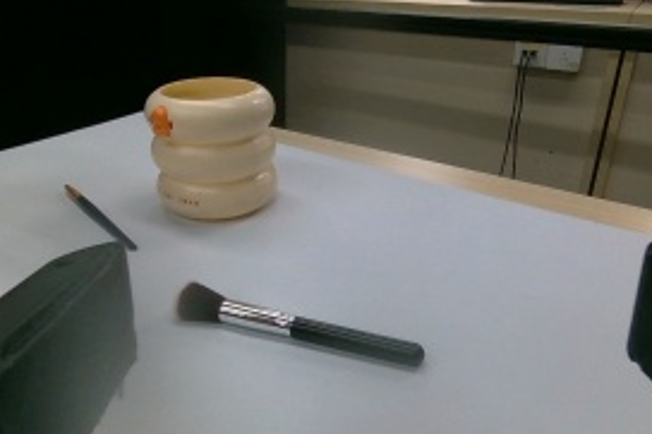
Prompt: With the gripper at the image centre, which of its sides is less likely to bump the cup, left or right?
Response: right

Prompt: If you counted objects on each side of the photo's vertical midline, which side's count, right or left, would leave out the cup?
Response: right

